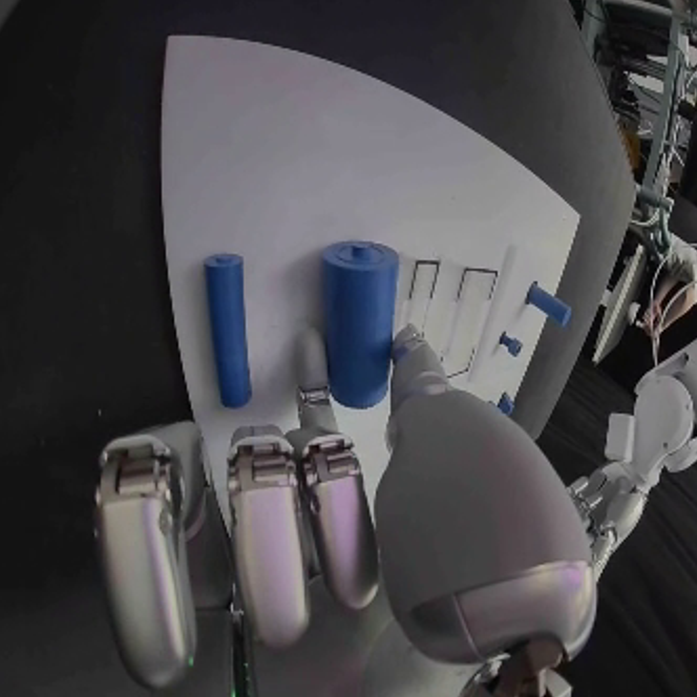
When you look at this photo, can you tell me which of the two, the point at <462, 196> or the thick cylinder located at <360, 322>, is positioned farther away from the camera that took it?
My answer is the point at <462, 196>.

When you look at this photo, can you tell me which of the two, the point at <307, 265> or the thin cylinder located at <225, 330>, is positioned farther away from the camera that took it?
My answer is the point at <307, 265>.

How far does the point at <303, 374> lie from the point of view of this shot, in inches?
5.2 inches, roughly.

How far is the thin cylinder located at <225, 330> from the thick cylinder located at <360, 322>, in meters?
About 0.054 meters, straight-line.

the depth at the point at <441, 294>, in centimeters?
Depth: 18.2 centimeters.

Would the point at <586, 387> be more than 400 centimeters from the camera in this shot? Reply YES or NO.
NO

